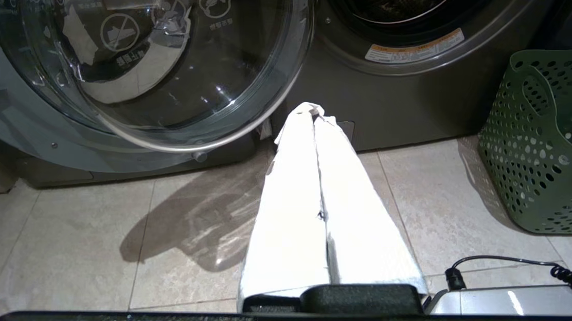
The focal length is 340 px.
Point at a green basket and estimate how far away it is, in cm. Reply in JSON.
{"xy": [546, 136], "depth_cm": 69.4}
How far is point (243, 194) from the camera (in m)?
0.979
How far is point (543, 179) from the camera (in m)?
0.721
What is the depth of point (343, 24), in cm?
77.0
